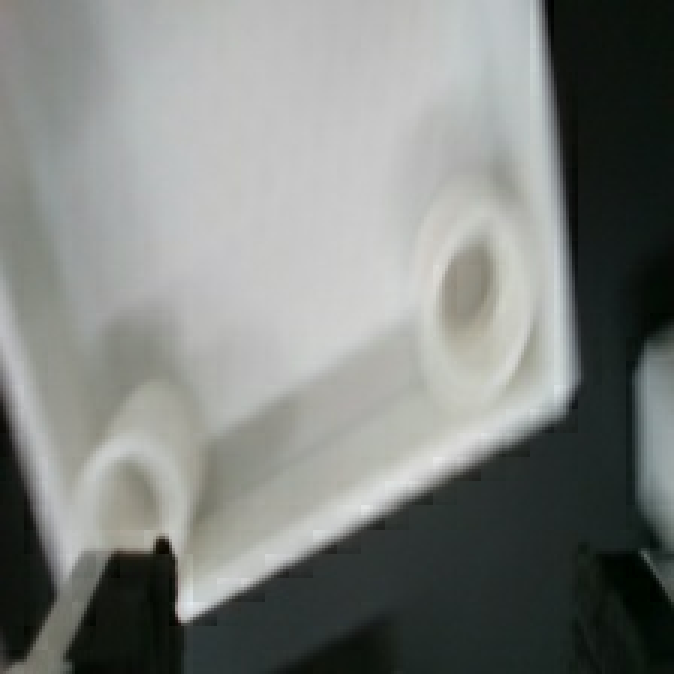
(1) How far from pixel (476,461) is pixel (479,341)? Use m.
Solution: 0.032 metres.
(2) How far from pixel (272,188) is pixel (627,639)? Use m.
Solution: 0.130 metres.
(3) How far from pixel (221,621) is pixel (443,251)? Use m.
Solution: 0.123 metres.
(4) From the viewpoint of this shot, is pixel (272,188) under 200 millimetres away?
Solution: Yep.
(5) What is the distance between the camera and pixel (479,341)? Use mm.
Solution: 174 millimetres.
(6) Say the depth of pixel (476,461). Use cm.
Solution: 18.9 centimetres.
